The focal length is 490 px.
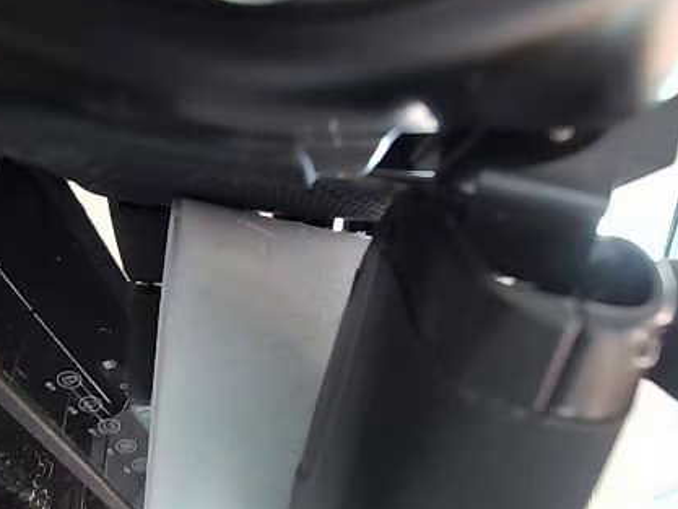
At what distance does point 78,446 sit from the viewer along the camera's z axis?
0.36 m

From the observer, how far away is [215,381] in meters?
0.09

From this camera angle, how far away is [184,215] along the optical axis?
0.302 ft

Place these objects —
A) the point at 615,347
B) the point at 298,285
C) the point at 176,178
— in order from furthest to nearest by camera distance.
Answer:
the point at 298,285
the point at 176,178
the point at 615,347

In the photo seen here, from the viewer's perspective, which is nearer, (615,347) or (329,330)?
(615,347)

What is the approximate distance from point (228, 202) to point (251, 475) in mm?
52

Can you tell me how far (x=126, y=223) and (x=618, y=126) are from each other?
94mm

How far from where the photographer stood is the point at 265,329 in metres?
0.09

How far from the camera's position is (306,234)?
9.7cm

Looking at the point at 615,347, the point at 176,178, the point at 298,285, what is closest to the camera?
the point at 615,347

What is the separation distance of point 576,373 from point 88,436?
39.9 centimetres

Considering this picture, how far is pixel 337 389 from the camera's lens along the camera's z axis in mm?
66

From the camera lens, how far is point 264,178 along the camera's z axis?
6.9 cm

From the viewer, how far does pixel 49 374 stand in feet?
1.06

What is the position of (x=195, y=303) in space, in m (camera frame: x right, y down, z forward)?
(-0.027, 0.009, 0.091)

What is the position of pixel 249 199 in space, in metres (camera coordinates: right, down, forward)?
(-0.016, -0.009, 0.087)

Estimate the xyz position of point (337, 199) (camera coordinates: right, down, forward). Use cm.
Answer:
(0.0, -0.9, 8.5)

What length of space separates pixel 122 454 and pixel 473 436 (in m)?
0.40

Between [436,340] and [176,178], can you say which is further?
[176,178]

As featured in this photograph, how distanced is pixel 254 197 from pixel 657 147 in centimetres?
5.7

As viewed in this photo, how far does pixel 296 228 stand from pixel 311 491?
0.161 ft

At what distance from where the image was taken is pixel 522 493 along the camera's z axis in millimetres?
50
